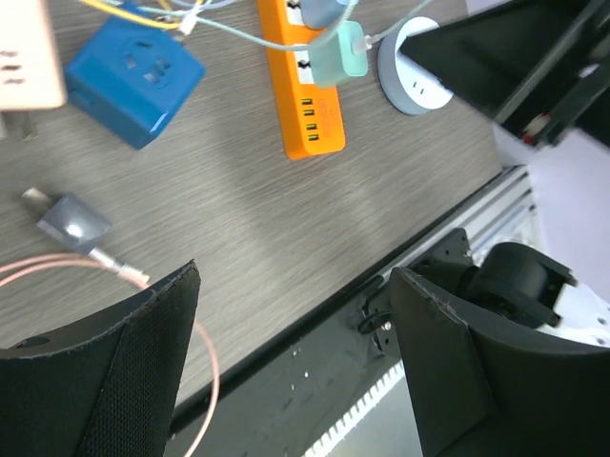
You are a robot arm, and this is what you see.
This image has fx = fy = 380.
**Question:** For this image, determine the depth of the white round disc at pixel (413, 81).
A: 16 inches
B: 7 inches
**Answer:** A

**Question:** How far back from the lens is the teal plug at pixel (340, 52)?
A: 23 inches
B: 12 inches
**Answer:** B

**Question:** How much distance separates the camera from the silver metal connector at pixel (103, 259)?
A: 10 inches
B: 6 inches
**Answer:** A

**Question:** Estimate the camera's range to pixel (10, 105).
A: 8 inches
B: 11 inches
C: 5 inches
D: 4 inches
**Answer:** A

